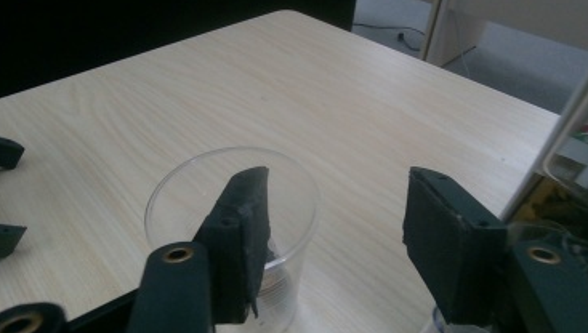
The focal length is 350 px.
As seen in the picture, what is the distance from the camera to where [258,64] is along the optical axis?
1.373 ft

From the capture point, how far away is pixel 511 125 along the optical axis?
334mm

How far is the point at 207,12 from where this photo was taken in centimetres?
92.4

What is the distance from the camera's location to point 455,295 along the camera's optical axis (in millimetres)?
75

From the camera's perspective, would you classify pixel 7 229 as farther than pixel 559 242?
Yes

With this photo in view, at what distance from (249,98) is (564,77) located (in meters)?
1.829

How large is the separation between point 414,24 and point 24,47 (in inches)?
72.50

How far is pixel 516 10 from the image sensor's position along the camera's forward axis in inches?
48.21

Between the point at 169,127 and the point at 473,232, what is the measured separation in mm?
309

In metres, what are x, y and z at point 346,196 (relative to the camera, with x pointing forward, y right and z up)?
(0.270, 0.041, -0.023)

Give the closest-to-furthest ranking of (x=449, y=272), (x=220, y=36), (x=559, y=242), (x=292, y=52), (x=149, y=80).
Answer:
(x=449, y=272)
(x=559, y=242)
(x=149, y=80)
(x=292, y=52)
(x=220, y=36)

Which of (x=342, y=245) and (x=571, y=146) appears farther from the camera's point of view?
(x=342, y=245)

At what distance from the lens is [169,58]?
431 mm

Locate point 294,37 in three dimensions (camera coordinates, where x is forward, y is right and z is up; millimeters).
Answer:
(474, 0, 175)

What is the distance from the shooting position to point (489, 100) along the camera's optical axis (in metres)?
0.366

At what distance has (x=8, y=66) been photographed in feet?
2.304

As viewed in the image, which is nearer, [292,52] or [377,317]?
[377,317]

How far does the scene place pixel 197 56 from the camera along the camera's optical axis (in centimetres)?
43.4

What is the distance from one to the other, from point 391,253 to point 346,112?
0.162 metres

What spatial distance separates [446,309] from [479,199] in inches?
8.57

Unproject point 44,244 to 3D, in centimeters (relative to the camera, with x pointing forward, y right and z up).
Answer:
(24.1, -17.0, -5.3)

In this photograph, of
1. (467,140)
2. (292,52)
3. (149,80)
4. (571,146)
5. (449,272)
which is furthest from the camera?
(292,52)

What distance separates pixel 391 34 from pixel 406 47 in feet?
0.577
